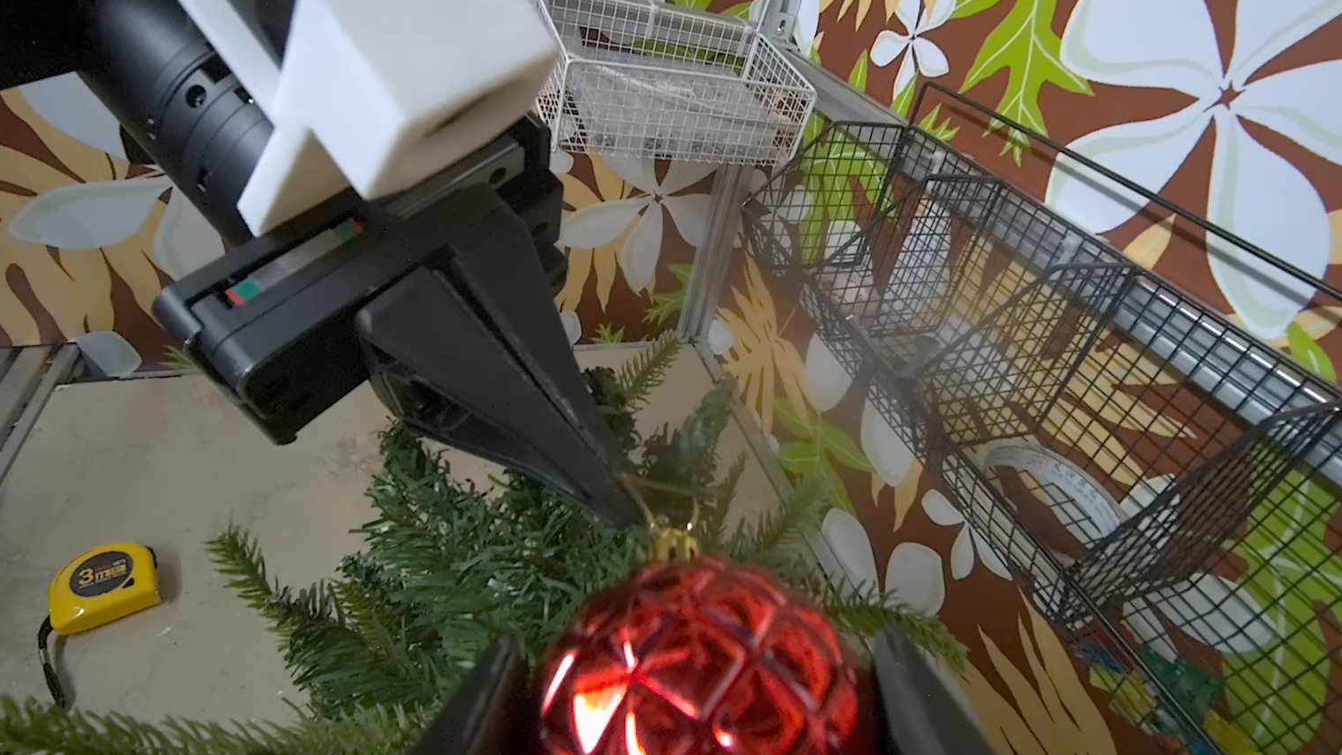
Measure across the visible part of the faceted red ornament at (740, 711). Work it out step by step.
Real size ≈ 4.2 cm
Endpoints: (540, 711), (874, 711)
Size in pixels = 874 - 540 = 334 px
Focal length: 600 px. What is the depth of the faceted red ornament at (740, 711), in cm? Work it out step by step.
Depth = focal length * real size / size in pixels = 600 * 4.2 / 334 = 7.5 cm
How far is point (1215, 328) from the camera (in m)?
0.324
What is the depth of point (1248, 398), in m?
0.309
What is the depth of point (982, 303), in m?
0.488
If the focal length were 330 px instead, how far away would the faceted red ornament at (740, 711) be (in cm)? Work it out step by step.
Depth = focal length * real size / size in pixels = 330 * 4.2 / 334 = 4.1 cm
